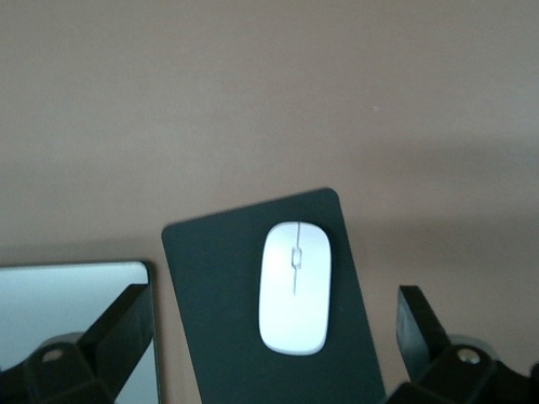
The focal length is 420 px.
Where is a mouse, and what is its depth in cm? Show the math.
Location: (295, 263)
Edge pixels: (291, 355), (299, 222)
Size in the image = √((299 - 291)² + (355 - 222)²) = 133 px
Real size ≈ 11.5 cm
Depth = focal length · real size / size in the image = 420 · 11.5 / 133 = 36.3 cm
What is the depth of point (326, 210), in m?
0.367
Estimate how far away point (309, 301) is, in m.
0.351
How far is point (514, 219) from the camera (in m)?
0.358
